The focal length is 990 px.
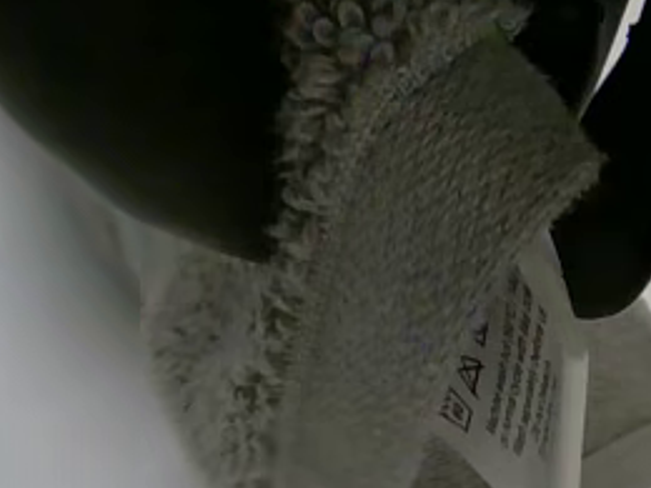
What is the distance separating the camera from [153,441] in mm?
264

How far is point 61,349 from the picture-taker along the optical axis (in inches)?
10.53

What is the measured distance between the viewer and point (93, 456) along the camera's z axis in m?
0.26

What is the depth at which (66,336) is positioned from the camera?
0.885ft

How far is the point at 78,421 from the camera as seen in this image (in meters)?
0.26

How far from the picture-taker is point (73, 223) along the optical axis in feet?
0.94
